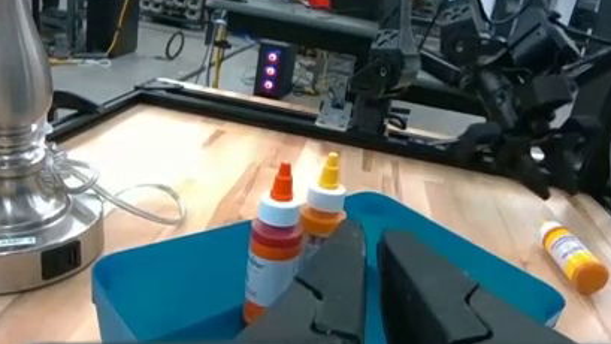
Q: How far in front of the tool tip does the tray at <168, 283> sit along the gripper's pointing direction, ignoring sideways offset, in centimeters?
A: 18.4 centimeters.
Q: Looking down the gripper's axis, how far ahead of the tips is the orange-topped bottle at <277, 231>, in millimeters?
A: 191 millimeters.
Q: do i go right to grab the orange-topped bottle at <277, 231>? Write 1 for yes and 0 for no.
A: 0
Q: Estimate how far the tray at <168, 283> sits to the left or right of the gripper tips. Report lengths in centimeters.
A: Left: 12.3 centimeters.
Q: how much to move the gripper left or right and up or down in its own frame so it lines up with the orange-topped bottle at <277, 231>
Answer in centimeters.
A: Left: 4.8 centimeters, down: 10.0 centimeters.
